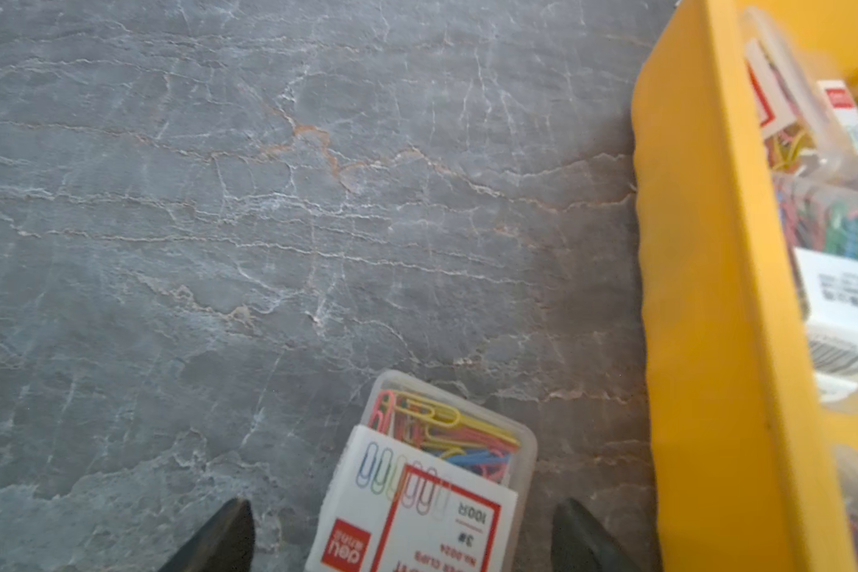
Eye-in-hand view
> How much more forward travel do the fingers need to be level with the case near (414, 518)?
9 mm.
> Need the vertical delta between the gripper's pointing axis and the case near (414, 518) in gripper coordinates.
Down 15 mm.
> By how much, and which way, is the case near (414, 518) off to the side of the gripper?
Right 3 mm.
